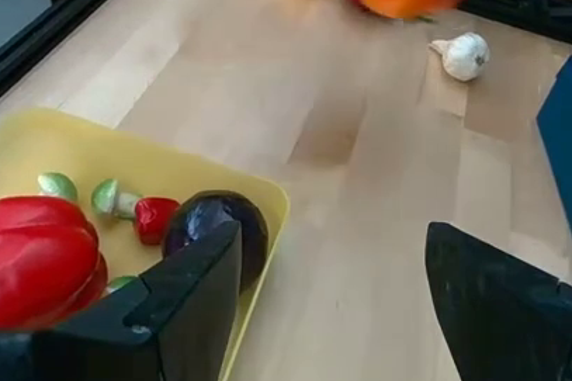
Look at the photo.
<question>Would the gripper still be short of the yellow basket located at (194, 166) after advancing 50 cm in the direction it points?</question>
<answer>no</answer>
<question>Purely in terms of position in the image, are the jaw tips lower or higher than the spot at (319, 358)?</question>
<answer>higher</answer>
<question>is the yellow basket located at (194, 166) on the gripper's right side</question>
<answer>no</answer>
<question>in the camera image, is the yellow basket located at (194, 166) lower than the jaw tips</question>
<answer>no</answer>
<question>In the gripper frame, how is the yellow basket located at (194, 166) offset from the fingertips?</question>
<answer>left 8.4 cm, down 6.0 cm, forward 21.6 cm</answer>
